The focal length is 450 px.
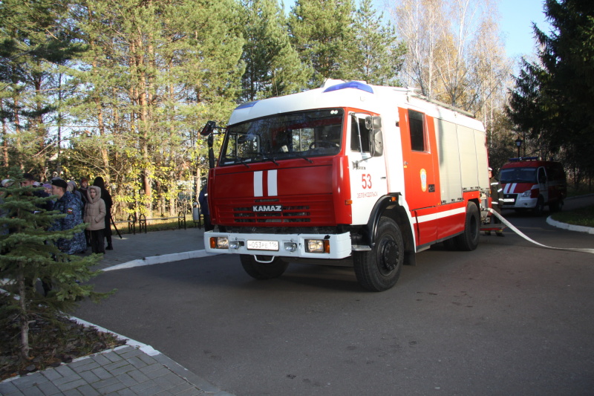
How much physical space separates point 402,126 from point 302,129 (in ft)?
5.84

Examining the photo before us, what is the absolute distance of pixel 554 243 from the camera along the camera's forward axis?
35.1 feet

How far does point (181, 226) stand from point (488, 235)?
1055cm

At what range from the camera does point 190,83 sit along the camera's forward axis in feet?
73.7

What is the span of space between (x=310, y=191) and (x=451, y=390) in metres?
2.91

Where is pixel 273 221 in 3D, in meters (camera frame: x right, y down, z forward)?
(-0.31, 0.31, 6.02)

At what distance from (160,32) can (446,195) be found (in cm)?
1707

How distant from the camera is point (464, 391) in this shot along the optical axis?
3400 millimetres

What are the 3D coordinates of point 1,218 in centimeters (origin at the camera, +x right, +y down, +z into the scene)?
(-252, 17, 382)

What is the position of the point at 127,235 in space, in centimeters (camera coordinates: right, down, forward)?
(-548, 122, 1446)

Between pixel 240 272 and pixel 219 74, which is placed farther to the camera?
pixel 219 74

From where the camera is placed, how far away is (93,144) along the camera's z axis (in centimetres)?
2009

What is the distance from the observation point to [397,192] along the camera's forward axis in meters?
6.50

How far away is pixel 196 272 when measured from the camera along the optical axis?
28.3 ft

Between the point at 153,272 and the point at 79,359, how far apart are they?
479 centimetres

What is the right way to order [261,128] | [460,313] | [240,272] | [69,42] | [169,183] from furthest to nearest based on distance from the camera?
1. [169,183]
2. [69,42]
3. [240,272]
4. [261,128]
5. [460,313]

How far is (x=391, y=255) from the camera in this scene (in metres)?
6.35

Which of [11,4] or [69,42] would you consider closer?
[69,42]

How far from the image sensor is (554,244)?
1045cm

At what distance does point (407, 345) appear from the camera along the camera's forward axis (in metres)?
4.38

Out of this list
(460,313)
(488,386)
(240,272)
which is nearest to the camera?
(488,386)

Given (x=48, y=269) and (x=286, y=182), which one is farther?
(x=286, y=182)

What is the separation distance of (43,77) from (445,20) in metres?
26.4
